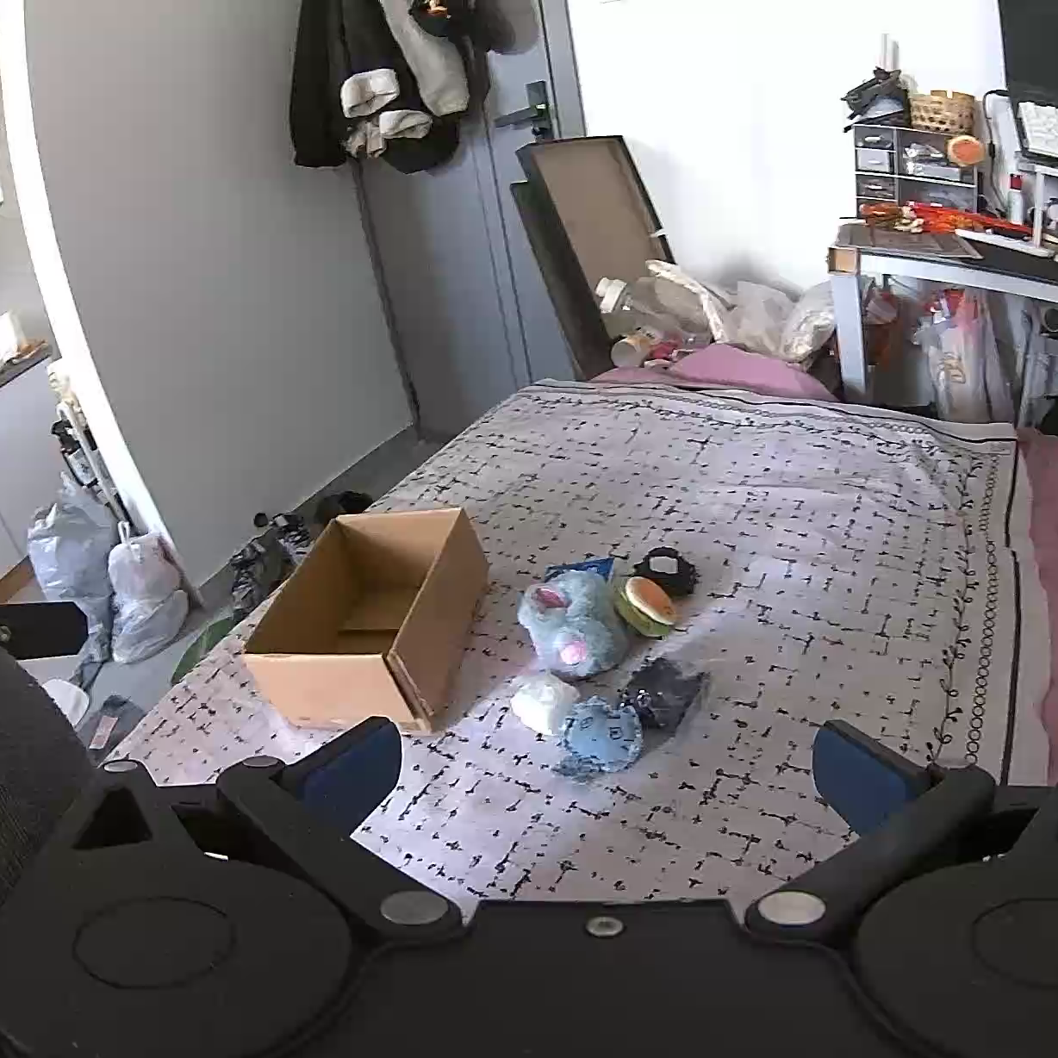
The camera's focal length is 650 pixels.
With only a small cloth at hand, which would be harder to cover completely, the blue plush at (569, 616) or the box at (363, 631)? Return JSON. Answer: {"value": "the box"}
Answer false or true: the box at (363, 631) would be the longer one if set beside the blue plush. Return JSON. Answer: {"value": "true"}
